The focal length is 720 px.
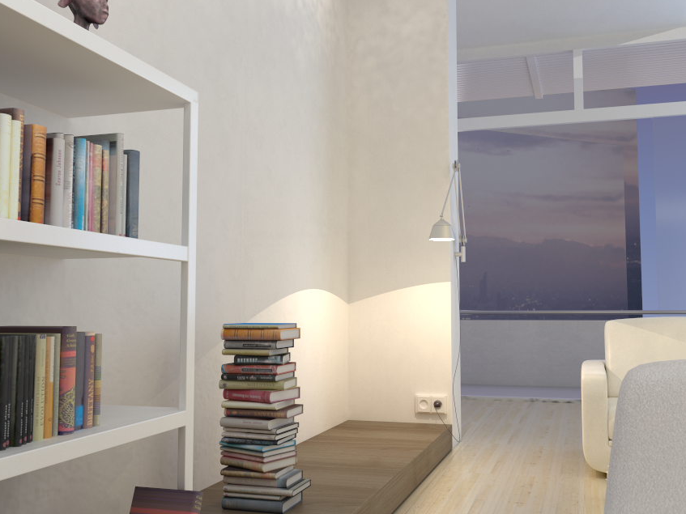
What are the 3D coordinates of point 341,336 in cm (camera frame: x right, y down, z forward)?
(-1, 53, 476)

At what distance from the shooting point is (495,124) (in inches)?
285

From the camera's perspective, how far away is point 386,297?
4.83 metres

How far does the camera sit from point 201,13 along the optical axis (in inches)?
122

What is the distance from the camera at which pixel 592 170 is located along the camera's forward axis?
13229mm

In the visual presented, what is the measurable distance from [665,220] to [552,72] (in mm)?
2164

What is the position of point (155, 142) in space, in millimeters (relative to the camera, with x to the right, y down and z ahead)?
(-710, -435, 2747)

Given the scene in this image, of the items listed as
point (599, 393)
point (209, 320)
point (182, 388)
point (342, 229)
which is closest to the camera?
point (182, 388)

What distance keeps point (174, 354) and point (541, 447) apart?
283 cm

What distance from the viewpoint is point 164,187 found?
9.19ft

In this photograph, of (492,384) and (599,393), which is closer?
(599,393)

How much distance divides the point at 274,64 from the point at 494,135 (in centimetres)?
922

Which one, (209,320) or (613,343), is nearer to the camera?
(209,320)

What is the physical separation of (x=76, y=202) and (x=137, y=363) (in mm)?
1023

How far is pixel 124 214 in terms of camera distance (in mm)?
1905

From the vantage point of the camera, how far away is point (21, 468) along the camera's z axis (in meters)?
1.46

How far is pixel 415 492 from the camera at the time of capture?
357cm

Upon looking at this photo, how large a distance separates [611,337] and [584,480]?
102 cm

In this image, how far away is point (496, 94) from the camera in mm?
8625

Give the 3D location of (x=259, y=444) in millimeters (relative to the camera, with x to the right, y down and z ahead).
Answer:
(-313, 706, 2716)

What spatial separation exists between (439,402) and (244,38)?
8.39 ft

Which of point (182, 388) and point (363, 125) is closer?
point (182, 388)

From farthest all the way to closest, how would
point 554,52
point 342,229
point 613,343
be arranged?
point 554,52
point 342,229
point 613,343
